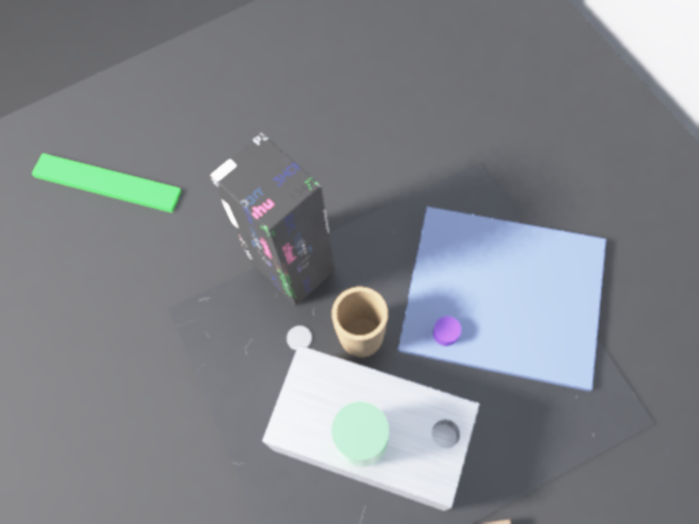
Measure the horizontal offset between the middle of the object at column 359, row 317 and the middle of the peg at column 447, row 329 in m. 0.083
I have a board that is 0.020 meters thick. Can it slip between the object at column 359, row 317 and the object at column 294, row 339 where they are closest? yes
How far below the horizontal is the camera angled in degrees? 68
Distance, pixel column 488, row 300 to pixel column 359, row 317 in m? 0.130
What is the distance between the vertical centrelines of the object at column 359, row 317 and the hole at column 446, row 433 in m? 0.128
